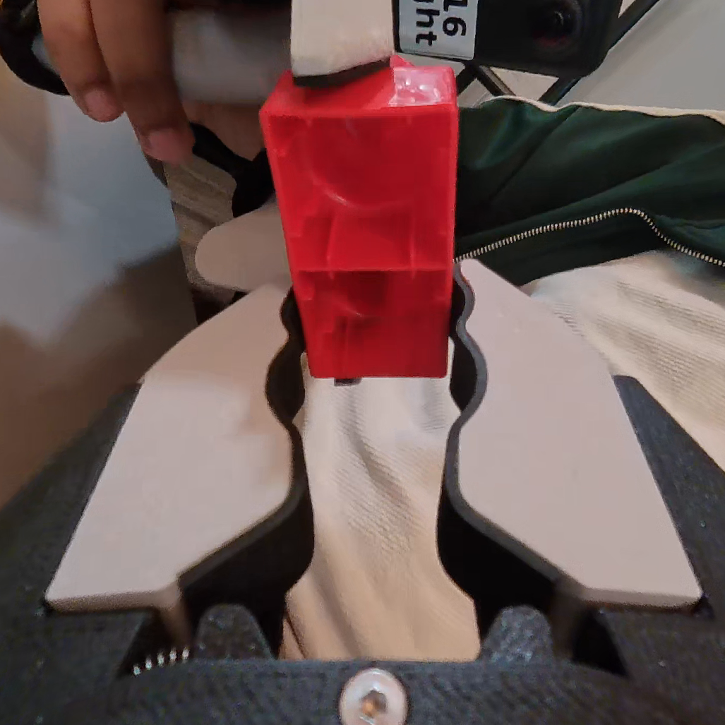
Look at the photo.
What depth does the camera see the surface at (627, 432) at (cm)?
8.3cm
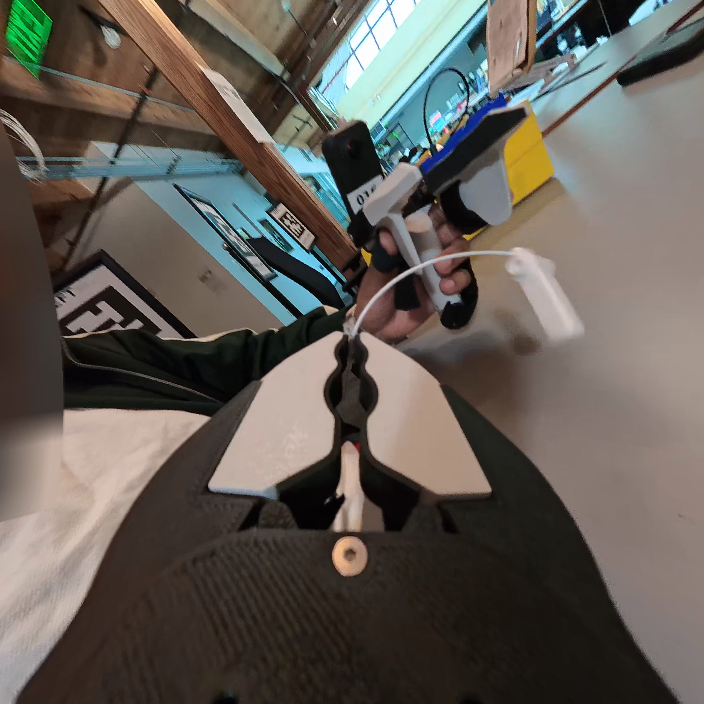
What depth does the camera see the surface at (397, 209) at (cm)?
17.7cm
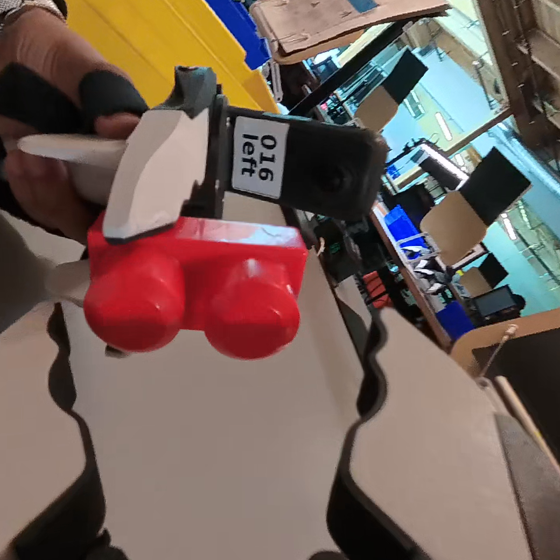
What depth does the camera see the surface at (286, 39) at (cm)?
121.7cm
